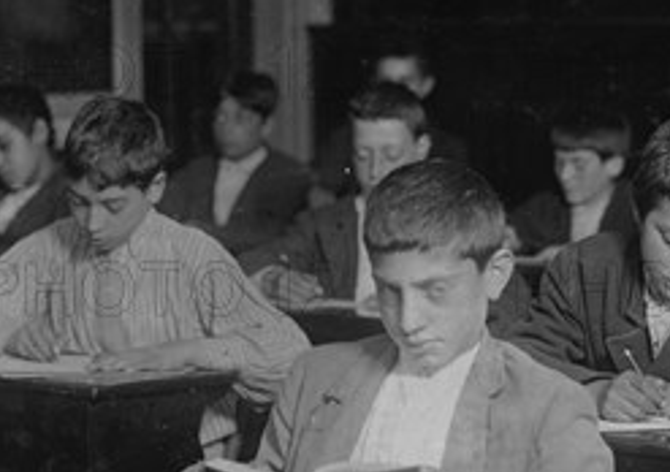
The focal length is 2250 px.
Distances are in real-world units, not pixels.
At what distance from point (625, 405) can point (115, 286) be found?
1259mm

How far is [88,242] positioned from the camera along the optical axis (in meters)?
4.33

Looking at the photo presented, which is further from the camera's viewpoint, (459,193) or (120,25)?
(120,25)

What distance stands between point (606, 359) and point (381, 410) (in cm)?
98

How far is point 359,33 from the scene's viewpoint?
27.1 feet

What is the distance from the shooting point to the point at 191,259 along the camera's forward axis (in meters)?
4.19

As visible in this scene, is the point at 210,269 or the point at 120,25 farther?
the point at 120,25

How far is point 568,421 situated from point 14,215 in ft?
12.5

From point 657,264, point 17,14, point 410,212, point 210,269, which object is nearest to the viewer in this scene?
point 410,212

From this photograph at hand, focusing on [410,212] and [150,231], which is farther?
[150,231]

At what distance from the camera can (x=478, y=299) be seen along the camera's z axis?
267 cm

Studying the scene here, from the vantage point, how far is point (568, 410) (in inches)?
101

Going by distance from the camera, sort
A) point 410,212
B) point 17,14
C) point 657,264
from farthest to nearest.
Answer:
1. point 17,14
2. point 657,264
3. point 410,212

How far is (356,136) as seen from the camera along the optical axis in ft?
18.3

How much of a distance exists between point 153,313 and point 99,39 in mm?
3710

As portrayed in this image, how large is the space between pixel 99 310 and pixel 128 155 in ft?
1.08

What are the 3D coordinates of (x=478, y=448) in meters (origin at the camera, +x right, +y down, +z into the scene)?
(0.16, 0.24, 2.59)

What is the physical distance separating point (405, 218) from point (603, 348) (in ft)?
3.47

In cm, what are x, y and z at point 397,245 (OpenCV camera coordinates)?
(7, 1, 262)

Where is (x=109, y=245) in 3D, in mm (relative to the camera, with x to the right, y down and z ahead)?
(-428, 18, 4261)

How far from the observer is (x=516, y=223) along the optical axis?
600cm

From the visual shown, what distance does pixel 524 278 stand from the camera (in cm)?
518

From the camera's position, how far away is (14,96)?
611 cm
